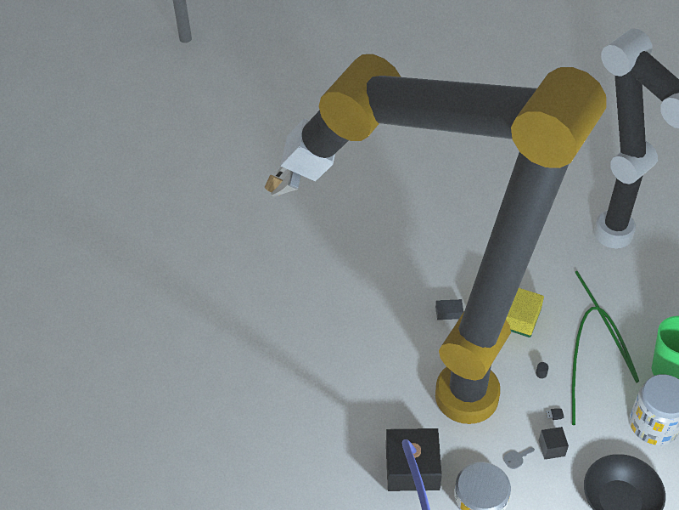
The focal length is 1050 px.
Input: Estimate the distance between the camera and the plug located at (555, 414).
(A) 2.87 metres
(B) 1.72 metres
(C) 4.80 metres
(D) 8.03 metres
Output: B
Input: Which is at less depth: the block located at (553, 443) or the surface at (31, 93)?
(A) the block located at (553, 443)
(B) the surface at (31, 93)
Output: A
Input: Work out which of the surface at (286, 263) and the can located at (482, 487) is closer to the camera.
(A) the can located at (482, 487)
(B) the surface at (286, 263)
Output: A
